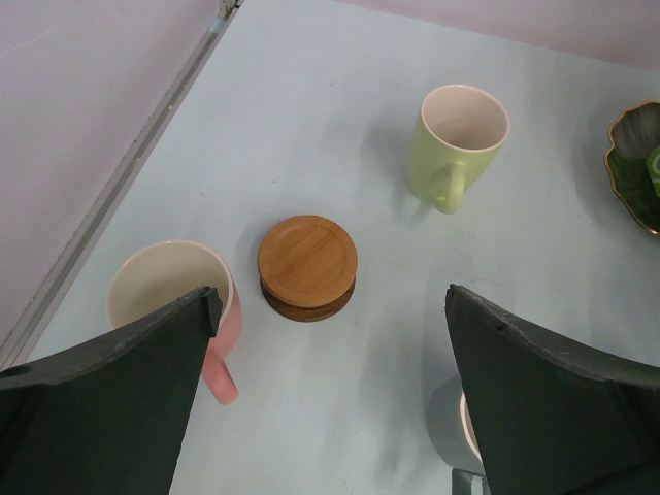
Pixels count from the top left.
Q1. After rotating the image a quarter turn to the right, would the pink mug near (166, 270) sit above or below the yellow-green mug near (461, 128)? Format: JSON
A1. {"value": "above"}

Q2. Would a rightward swipe starting at the pink mug near (166, 270), as seen by the camera, head toward the yellow-green mug near (461, 128)? Format: JSON
A2. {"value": "yes"}

